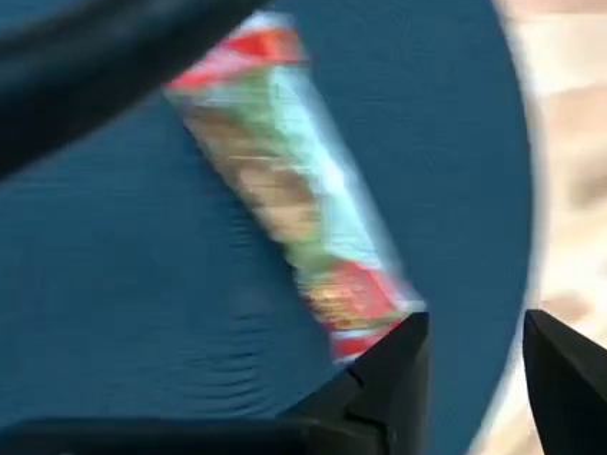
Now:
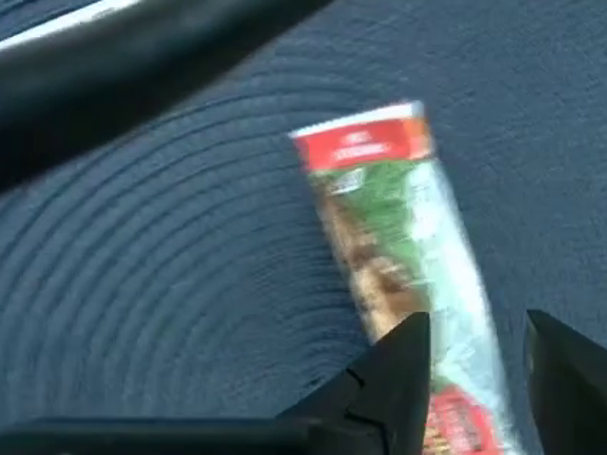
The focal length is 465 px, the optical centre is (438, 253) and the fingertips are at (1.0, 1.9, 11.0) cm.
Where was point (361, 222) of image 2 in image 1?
[235, 129]
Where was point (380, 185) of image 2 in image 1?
[248, 94]
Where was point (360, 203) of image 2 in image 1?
[231, 112]
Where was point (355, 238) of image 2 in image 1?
[232, 143]
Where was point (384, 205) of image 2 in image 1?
[256, 112]
